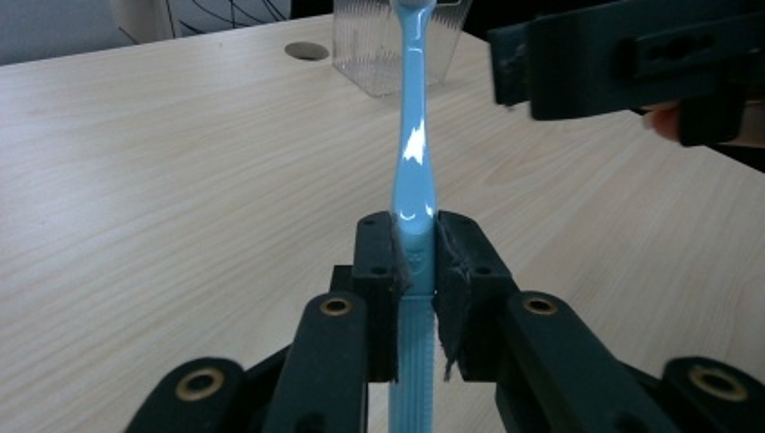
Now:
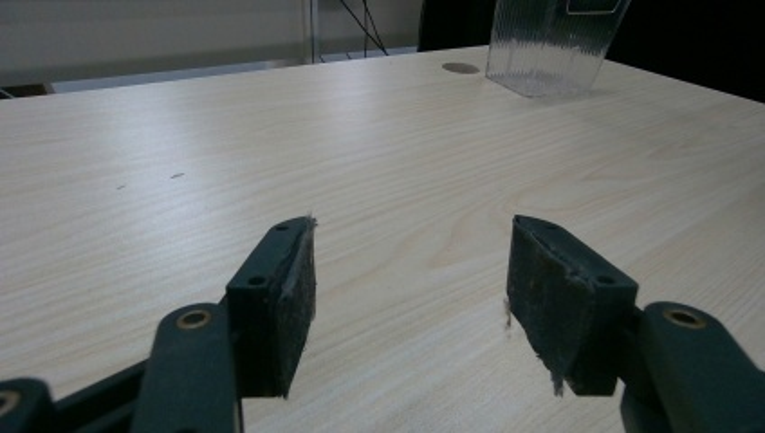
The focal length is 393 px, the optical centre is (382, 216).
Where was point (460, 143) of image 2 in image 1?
[286, 181]
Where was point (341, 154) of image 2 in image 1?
[125, 217]
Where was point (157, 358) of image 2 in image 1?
on the gripper
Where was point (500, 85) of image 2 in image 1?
[349, 79]
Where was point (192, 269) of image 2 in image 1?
out of view
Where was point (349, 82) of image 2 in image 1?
[159, 80]
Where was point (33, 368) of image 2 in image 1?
out of view
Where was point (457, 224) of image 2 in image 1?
[259, 323]
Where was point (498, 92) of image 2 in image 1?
[345, 91]
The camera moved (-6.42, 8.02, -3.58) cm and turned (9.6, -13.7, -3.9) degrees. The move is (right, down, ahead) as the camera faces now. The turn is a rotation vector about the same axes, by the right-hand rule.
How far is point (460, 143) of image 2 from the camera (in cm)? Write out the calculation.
Same point in image 1: (286, 181)
Lens distortion: small
With the camera's turn undone = (286, 181) rotated by (-9.6, 13.7, 3.9) degrees = (382, 244)
Disparity in y = 244 - 143 = 101 px
Pixels from centre = 244 - 216 = 28 px
Depth = (focal length · move down - pixels from centre · move ahead) / disparity = (393 · 8.02 - 28 · (-3.58)) / 101 = (3151.86 - (-100.24)) / 101 = 3252.1 / 101 = 32.2 cm
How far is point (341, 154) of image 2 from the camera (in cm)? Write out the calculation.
Same point in image 1: (125, 217)
Lens distortion: small
With the camera's turn undone = (125, 217) rotated by (-9.6, 13.7, 3.9) degrees = (240, 267)
Disparity in y = 267 - 154 = 113 px
Pixels from centre = 267 - 216 = 51 px
Depth = (focal length · move down - pixels from centre · move ahead) / disparity = (393 · 8.02 - 51 · (-3.58)) / 113 = (3151.86 - (-182.58)) / 113 = 3334.44 / 113 = 29.5 cm
